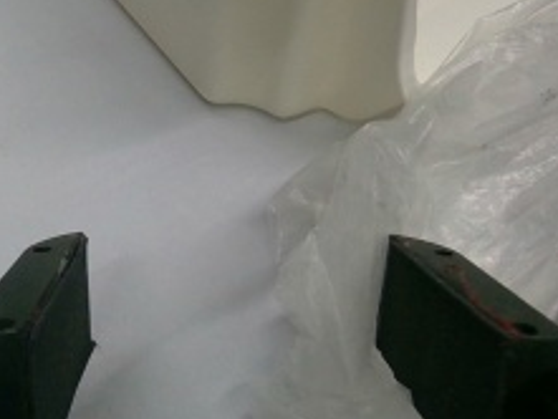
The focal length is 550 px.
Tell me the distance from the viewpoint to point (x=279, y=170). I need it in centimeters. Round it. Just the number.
15
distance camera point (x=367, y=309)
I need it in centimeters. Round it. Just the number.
10
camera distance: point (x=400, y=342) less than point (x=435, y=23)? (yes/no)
yes
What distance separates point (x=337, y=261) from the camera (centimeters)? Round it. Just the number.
11
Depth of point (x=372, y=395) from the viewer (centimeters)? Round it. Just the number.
10
